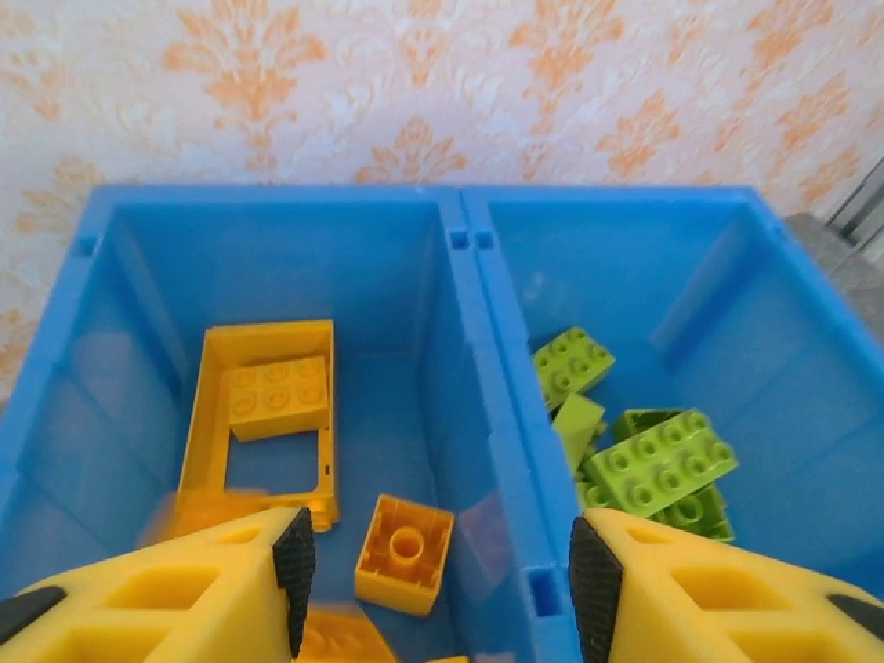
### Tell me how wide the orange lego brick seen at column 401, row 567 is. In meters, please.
The width across the orange lego brick seen at column 401, row 567 works out to 0.032 meters.

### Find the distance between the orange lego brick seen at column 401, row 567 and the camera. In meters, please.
The orange lego brick seen at column 401, row 567 lies at roughly 0.207 meters from the camera.

